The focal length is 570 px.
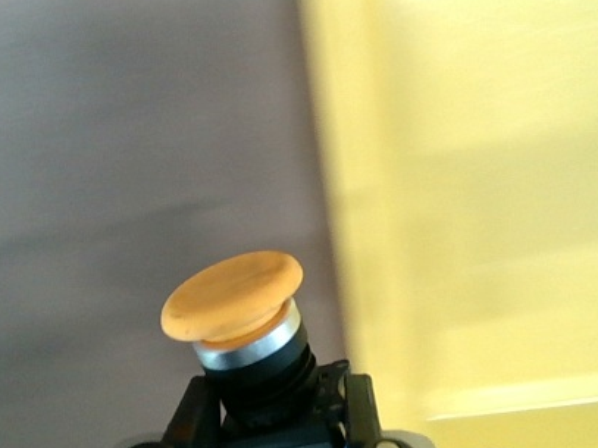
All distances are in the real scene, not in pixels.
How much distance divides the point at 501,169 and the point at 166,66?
0.138 m

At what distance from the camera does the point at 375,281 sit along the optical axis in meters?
0.220

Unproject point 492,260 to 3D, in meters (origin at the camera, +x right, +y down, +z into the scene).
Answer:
(0.084, 0.016, 0.244)

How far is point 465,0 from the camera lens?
7.87 inches

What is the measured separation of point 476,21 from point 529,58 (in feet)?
0.083

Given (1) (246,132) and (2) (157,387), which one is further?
(2) (157,387)

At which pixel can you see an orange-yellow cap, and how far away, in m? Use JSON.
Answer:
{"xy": [232, 295], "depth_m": 0.147}

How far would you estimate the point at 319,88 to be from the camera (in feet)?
0.616

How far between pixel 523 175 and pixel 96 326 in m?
0.198

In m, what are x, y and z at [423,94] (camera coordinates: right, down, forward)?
(0.048, -0.050, 0.214)

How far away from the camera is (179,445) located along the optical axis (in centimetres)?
12.6

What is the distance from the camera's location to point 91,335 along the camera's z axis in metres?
0.264

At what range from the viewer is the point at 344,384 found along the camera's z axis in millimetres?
154

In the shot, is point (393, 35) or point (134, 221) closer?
point (393, 35)

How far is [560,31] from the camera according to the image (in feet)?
0.668

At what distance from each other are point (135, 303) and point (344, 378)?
13.0cm

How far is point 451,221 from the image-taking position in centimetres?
23.7
